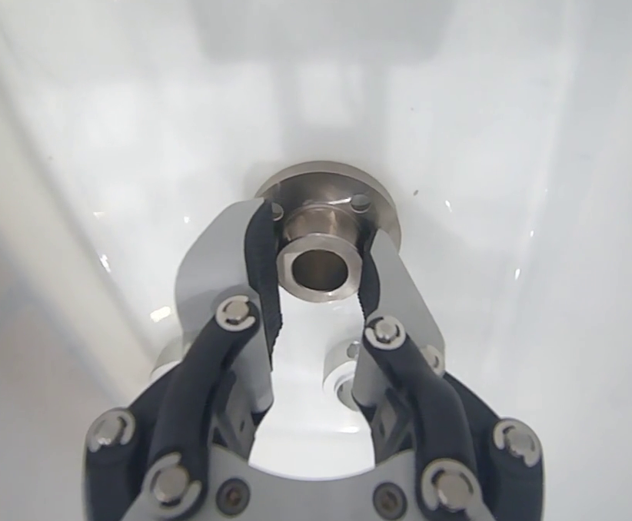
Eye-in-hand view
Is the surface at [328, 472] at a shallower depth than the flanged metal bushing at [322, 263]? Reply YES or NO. NO
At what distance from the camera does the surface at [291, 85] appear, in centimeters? Around 10.3cm.
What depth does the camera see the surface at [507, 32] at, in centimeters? I'd estimate 9.0cm.
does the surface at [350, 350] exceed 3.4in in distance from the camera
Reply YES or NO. YES
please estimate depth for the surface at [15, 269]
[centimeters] I'd estimate 15.9cm.
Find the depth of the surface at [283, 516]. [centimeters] It's 5.8cm away.
